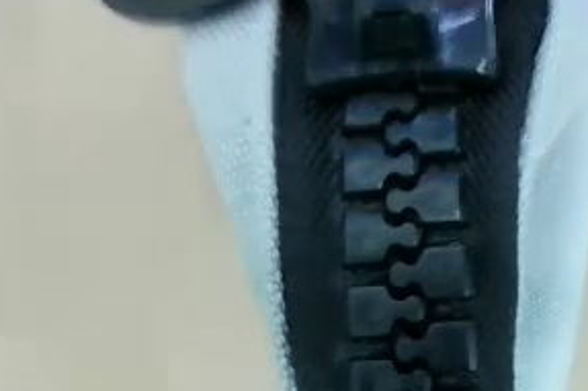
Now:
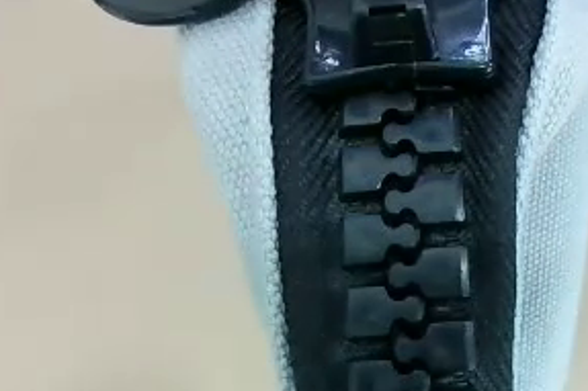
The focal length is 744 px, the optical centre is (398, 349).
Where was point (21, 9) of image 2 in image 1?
[7, 41]
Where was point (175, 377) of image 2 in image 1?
out of view
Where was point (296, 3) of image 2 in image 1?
on the gripper
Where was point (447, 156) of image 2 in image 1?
on the gripper
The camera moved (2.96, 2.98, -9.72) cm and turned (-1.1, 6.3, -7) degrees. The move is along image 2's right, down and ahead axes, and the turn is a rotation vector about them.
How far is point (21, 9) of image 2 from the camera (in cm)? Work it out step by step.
In image 1: (7, 41)
Lens distortion: too large to triangulate
Depth by eye ≈ 35.0 cm
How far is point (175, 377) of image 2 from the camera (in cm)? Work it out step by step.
In image 1: out of view, so can't triangulate
Depth by eye ≈ 43.0 cm
